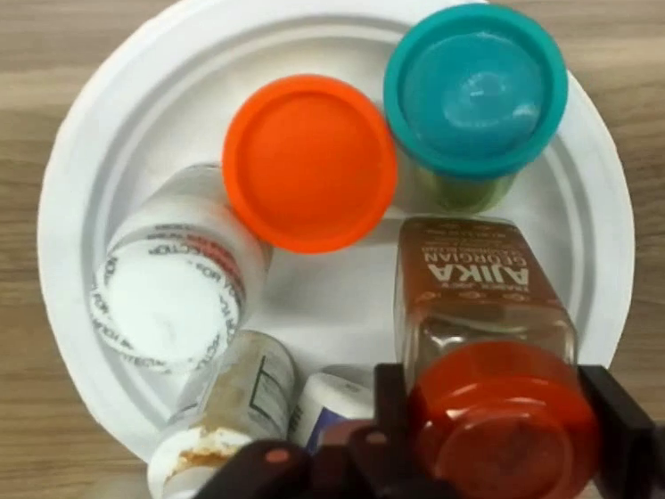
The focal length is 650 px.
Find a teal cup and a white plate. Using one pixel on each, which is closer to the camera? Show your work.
Teal cup: at (474, 92), depth ≈ 16.1 cm
White plate: at (233, 38), depth ≈ 20.7 cm
Comparison: 16.1 < 20.7
Closer: teal cup
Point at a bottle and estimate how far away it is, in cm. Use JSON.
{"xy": [502, 420], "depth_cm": 13.4}
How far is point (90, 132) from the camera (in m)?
0.217
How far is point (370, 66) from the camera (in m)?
0.214
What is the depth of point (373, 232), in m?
0.254
